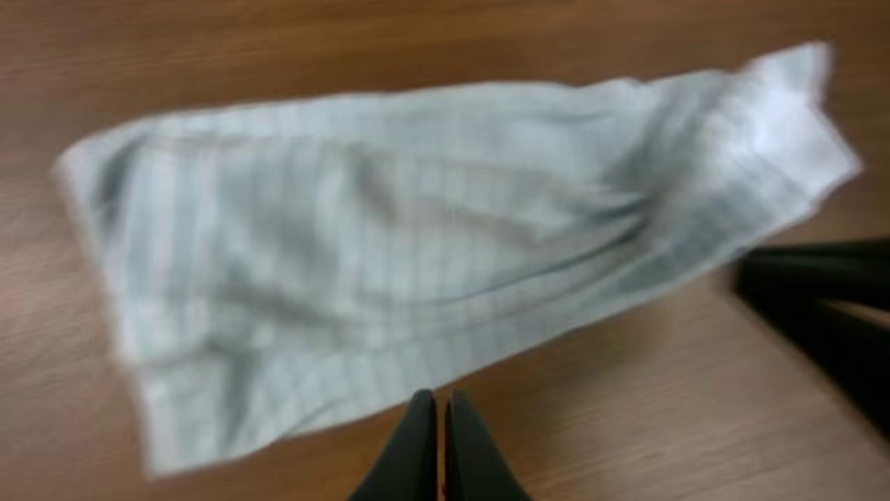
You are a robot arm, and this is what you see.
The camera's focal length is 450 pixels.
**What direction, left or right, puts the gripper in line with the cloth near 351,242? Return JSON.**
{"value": "left"}

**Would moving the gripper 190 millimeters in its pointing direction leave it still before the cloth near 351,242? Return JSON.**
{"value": false}

